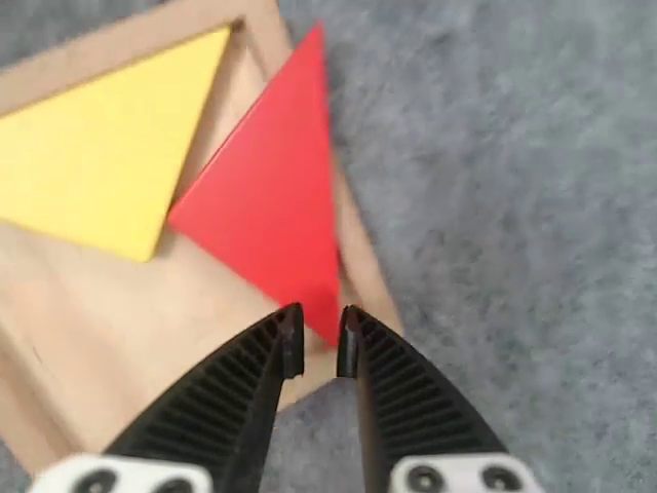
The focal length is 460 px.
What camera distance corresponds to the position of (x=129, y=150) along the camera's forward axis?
5.08 inches

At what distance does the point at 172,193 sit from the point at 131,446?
7.8 centimetres

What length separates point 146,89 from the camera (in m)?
0.13

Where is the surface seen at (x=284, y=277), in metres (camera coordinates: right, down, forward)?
(-0.017, 0.010, 0.149)

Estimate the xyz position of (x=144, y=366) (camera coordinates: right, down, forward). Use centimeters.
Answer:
(-6.3, 3.9, 15.0)

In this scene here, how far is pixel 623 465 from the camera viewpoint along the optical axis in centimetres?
21.6

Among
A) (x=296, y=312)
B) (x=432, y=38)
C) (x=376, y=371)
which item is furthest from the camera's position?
(x=432, y=38)

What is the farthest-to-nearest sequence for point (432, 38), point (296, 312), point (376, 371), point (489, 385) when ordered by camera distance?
point (489, 385)
point (432, 38)
point (296, 312)
point (376, 371)

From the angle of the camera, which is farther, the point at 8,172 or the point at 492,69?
the point at 492,69

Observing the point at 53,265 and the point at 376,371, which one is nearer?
the point at 376,371

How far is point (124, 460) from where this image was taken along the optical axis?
7.4 centimetres

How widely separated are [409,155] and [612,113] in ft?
0.29

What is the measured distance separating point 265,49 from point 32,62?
0.06 metres

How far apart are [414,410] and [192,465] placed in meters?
0.04

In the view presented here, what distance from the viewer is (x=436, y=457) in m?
0.08

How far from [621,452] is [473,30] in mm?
197

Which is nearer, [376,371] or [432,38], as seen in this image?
[376,371]

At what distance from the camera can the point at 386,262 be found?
167 mm

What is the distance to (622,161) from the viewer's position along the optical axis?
0.617 feet

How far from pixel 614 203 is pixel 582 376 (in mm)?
75

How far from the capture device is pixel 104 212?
13.0 centimetres

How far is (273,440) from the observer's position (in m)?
0.17

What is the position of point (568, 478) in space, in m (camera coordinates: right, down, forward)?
(0.103, 0.103, 0.208)
